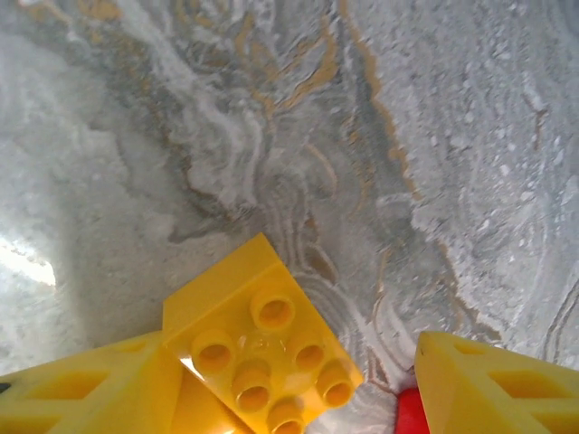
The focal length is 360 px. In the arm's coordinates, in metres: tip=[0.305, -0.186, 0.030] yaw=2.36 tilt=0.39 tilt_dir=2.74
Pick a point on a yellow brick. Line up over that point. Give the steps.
Yellow brick: at (242, 325)
Going straight down, the gripper lands at: (298, 351)
Offset right in the image ≈ -0.015 m
Offset up in the image ≈ 0.013 m
Image right, in the arm's axes = (cos(yaw), sin(yaw)) = (cos(2.36), sin(2.36)) = (-0.710, 0.704)
Image up, in the arm's axes = (-sin(yaw), cos(yaw)) = (-0.704, -0.710)
Move = offset right × image right + offset up × image up = -0.015 × (-0.710, 0.704) + 0.013 × (-0.704, -0.710) = (0.001, -0.020) m
Goal = tip + move = (0.305, -0.186) + (0.001, -0.020) = (0.306, -0.206) m
Length of the move = √(0.001² + (-0.020)²) = 0.02002 m
Lined up before the move (within 0.02 m)? 0.02002 ≥ 0.02, so no
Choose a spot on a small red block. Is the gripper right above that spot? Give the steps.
Small red block: at (411, 419)
Going straight down, the gripper lands at: (298, 351)
Offset right in the image ≈ 0.043 m
Offset up in the image ≈ -0.045 m
Image right, in the arm's axes = (cos(yaw), sin(yaw)) = (cos(2.36), sin(2.36)) = (-0.710, 0.704)
Image up, in the arm's axes = (-sin(yaw), cos(yaw)) = (-0.704, -0.710)
Move = offset right × image right + offset up × image up = 0.043 × (-0.710, 0.704) + (-0.045) × (-0.704, -0.710) = (0.001, 0.062) m
Goal = tip + move = (0.305, -0.186) + (0.001, 0.062) = (0.306, -0.124) m
Length of the move = √(0.001² + 0.062²) = 0.062 m
Lined up (within 0.02 m)? 0.062 ≥ 0.02, so no
